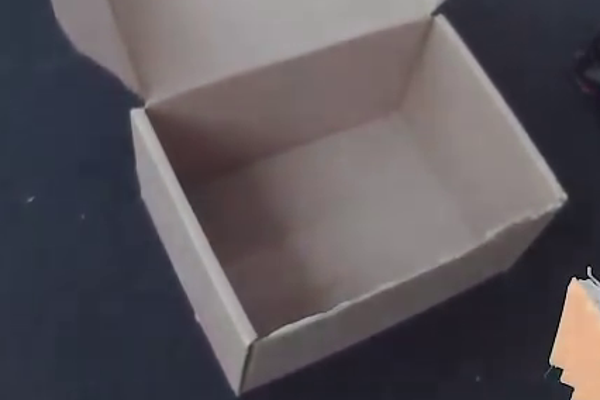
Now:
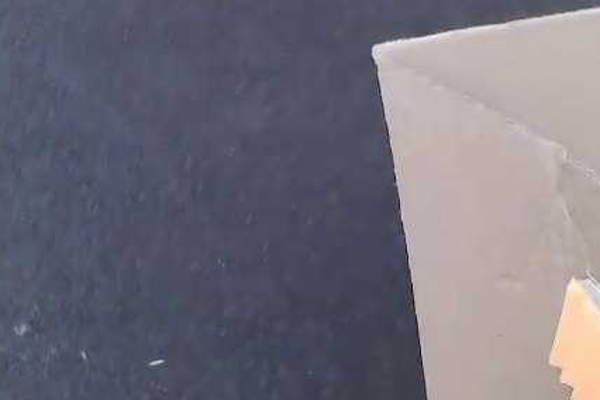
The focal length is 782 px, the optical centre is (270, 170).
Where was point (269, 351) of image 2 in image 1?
[92, 175]
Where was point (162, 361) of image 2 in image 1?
[33, 199]
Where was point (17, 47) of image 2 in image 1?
out of view
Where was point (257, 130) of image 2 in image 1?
[55, 72]
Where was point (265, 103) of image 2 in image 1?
[57, 58]
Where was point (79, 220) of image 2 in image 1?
out of view
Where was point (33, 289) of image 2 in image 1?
out of view
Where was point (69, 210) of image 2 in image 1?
out of view
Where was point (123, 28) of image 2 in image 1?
out of view
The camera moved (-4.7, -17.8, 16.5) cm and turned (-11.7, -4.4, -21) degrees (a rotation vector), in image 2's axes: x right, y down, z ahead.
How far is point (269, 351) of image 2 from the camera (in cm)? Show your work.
Match in image 1: (92, 175)
Lens distortion: small
Without the rotation = (92, 175) rotated by (11.7, 4.4, 21) degrees = (189, -37)
Shift in y = -37 - 351 = -388 px
Pixels from centre = -37 - 170 = -207 px
Depth = (focal length * move down - pixels from centre * move ahead) / shift = (782 * (-17.8) - (-207) * 16.5) / (-388) = (-13919.6 - (-3415.5)) / (-388) = -10504.1 / (-388) = 27.1 cm
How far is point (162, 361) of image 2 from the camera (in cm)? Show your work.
Match in image 1: (33, 199)
Lens distortion: too large to triangulate
Estimated depth ~ 25.9 cm
